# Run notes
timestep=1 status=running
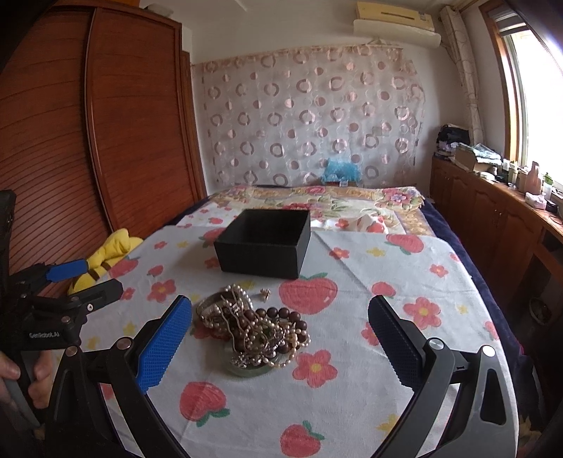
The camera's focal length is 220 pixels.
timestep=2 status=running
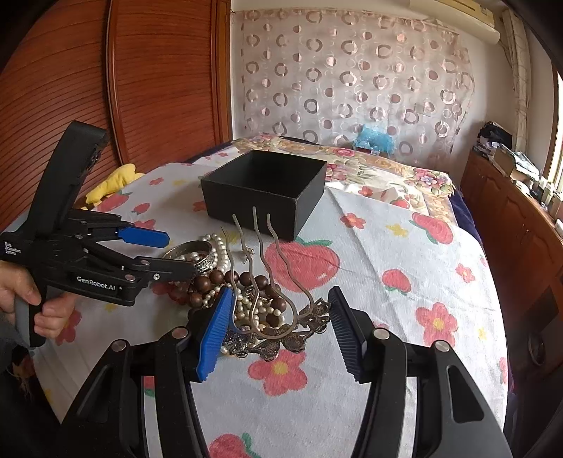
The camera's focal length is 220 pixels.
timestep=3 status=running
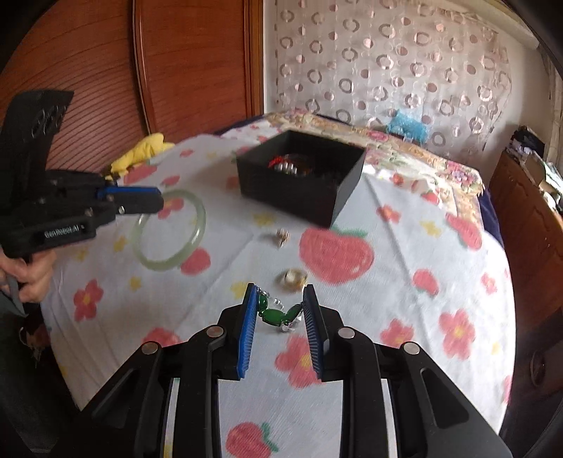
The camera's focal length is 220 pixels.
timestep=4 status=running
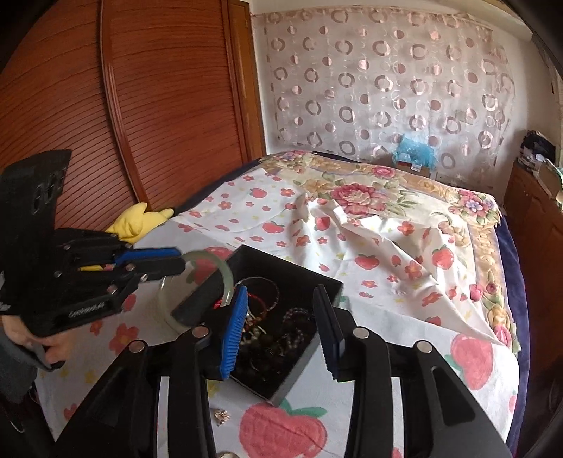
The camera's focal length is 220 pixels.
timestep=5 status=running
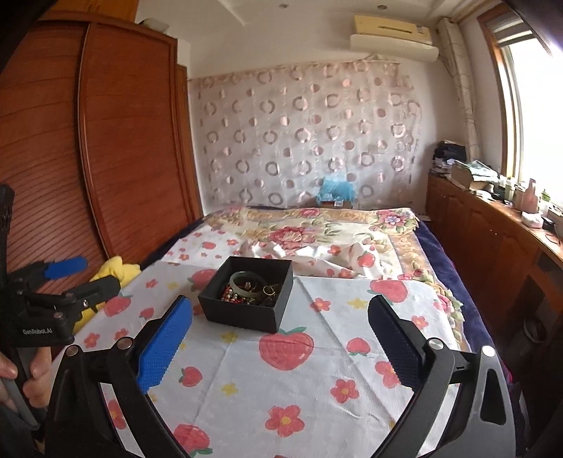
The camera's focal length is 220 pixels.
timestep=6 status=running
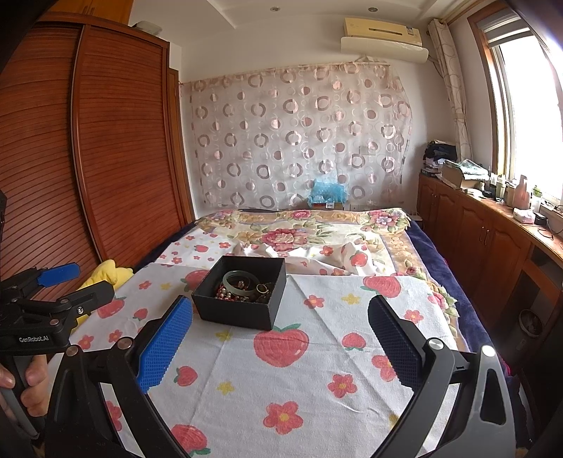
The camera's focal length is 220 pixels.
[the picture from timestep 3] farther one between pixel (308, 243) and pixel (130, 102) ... pixel (130, 102)
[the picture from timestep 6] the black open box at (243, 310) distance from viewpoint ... 29.7 centimeters
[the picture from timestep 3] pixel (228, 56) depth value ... 85.3 centimeters
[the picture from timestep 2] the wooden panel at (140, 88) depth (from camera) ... 63.7 centimeters
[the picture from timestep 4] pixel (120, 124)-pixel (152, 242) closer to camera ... pixel (152, 242)
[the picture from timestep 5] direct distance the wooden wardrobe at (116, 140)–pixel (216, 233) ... 78.0 centimeters
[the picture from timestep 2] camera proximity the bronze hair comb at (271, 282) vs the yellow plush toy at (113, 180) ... the bronze hair comb
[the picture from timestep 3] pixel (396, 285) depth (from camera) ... 18.6 centimeters
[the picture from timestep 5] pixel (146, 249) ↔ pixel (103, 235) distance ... 30.3 centimeters
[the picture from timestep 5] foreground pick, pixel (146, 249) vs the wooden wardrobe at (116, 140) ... the wooden wardrobe at (116, 140)
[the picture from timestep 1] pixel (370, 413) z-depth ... 13.1 centimeters
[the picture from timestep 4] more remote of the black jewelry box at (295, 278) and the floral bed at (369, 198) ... the floral bed
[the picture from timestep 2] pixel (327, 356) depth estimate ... 14.6 centimeters
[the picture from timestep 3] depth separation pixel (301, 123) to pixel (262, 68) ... 56.0 centimeters
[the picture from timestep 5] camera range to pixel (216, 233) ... 123.9 centimeters
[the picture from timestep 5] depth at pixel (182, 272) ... 47.9 centimeters
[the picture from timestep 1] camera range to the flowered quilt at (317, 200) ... 132.2 centimeters
